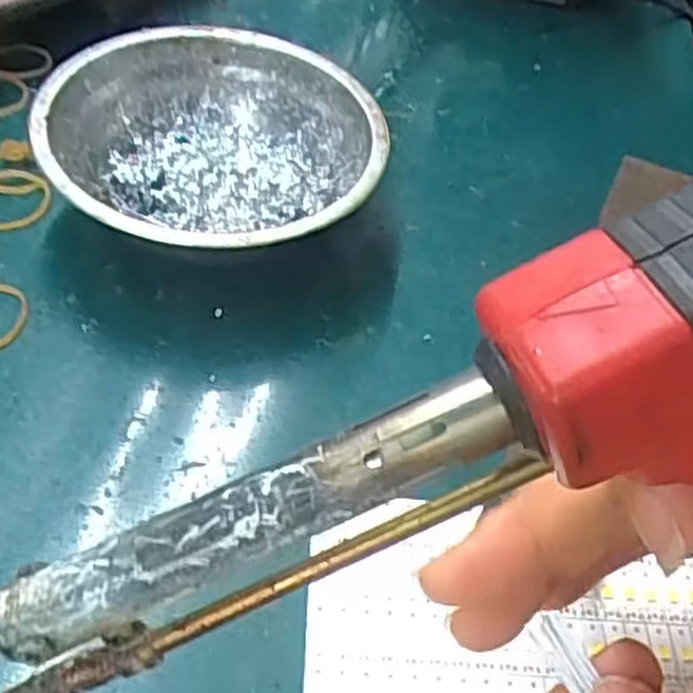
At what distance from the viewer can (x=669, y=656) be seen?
17.9cm

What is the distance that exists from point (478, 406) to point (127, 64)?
0.267 meters

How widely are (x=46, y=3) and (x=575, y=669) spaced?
354 millimetres

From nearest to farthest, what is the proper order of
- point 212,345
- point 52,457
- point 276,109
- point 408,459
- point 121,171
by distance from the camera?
point 408,459, point 52,457, point 212,345, point 121,171, point 276,109

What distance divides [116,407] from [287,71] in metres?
0.164

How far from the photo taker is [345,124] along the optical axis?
1.090 feet

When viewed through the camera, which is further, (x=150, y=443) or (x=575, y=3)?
(x=575, y=3)

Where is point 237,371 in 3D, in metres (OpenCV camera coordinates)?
(-0.037, 0.009, 0.279)

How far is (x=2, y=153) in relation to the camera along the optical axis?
13.18 inches

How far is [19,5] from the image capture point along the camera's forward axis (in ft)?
1.220

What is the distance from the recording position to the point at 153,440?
26.0 centimetres

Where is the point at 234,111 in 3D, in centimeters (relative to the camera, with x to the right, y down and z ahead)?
(-4.8, -10.1, 35.6)

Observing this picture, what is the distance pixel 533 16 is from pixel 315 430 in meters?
0.313

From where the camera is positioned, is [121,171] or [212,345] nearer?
[212,345]

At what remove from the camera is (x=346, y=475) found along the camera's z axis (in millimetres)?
119

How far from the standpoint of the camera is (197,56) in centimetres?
34.7

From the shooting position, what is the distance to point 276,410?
0.891 feet

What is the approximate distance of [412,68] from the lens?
420 mm

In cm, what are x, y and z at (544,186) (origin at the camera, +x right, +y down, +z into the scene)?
(8.8, -7.1, 36.9)

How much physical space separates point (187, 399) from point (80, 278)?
6.8cm

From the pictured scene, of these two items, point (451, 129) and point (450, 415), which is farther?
point (451, 129)

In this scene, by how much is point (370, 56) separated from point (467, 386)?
0.332m

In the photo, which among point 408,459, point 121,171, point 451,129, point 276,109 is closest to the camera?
point 408,459
